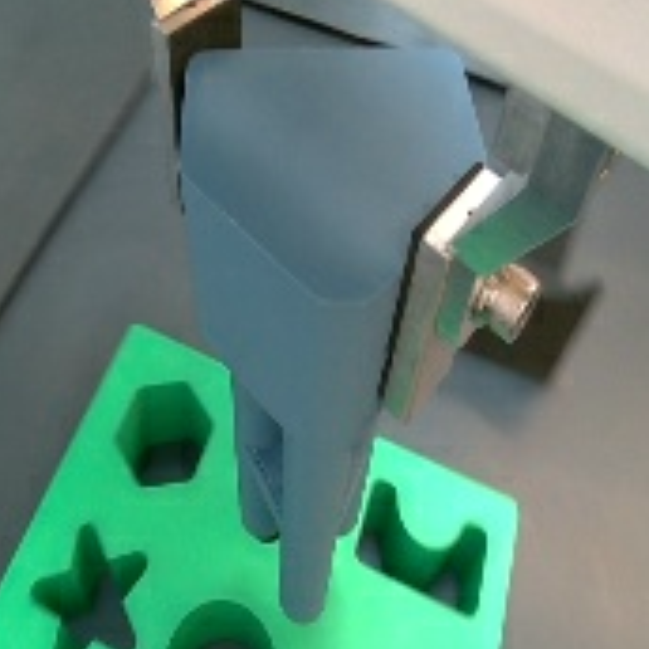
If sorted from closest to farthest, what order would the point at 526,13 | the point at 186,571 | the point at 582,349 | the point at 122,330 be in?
the point at 526,13 < the point at 186,571 < the point at 122,330 < the point at 582,349

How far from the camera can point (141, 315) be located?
408 millimetres

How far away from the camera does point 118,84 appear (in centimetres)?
51.8

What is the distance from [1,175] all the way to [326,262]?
1.222 ft

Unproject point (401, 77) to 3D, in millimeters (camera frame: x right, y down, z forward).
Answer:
(18, -45, 151)

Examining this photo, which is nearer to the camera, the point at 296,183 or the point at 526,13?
the point at 526,13

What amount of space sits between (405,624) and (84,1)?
1.430ft

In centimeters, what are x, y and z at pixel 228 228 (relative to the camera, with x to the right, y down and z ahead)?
(-2.2, -1.6, 13.4)

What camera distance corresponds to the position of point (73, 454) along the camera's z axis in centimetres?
30.0

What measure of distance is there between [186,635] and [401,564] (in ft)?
0.393

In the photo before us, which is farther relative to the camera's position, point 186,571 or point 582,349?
point 582,349

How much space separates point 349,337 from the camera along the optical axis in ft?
0.418

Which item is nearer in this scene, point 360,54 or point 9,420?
point 360,54

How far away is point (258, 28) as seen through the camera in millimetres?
581

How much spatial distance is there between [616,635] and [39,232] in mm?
434

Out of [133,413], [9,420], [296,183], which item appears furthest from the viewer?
[9,420]

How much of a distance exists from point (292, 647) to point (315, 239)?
0.190m

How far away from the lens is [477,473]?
1.246 ft

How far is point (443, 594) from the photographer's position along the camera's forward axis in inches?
13.23

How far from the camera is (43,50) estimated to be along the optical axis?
0.441m

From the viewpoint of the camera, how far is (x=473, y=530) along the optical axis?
0.311m

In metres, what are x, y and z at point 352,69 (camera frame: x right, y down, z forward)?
(0.007, -0.047, 0.151)

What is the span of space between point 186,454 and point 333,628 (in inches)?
5.19
